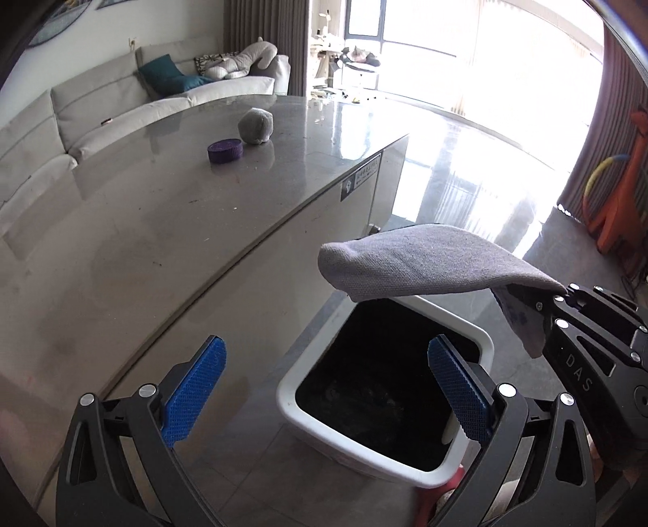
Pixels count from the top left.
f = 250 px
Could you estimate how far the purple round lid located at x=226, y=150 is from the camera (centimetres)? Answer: about 25.8 centimetres
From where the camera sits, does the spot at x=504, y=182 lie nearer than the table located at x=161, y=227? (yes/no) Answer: no
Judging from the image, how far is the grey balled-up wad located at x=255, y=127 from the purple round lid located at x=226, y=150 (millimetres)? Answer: about 57 millimetres
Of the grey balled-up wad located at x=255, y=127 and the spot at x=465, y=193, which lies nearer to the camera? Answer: the grey balled-up wad located at x=255, y=127
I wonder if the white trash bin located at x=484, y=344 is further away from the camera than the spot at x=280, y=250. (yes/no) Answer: yes
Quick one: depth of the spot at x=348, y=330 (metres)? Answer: about 0.301 metres
